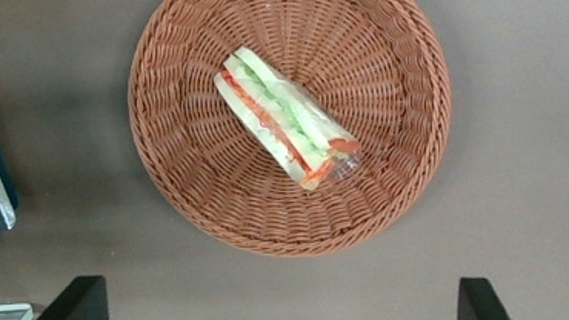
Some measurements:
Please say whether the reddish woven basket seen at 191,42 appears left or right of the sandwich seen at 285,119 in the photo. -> left
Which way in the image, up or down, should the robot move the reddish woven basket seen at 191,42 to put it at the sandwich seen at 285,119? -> down
